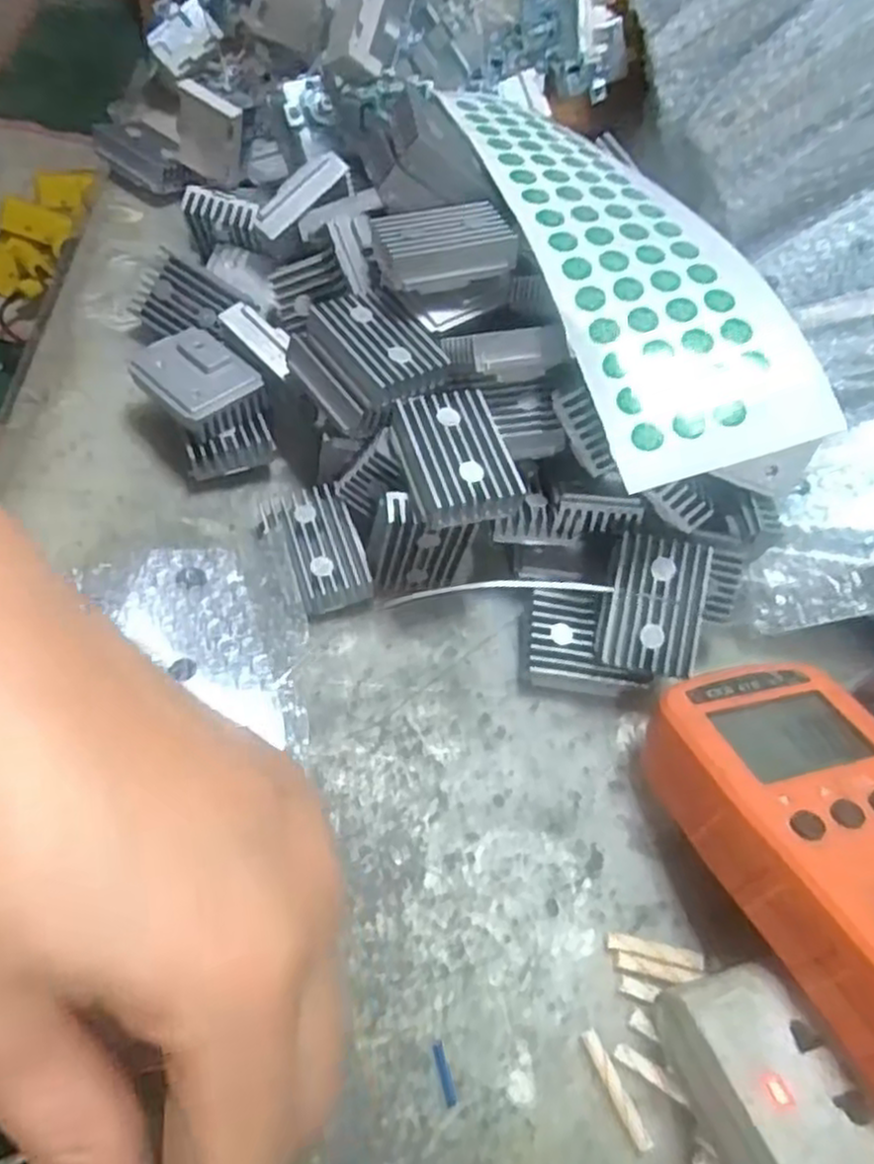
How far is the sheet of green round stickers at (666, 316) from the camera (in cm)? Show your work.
Endpoints: (480, 91), (669, 485)
Physical size ≈ 15.5 cm
Size in pixels = √((669 − 480)² + (485 − 91)²) = 437 px
Focal length ≈ 770 px
Distance from the camera = focal length × physical size / size in pixels = 770 × 15.5 / 437 = 27.3 cm
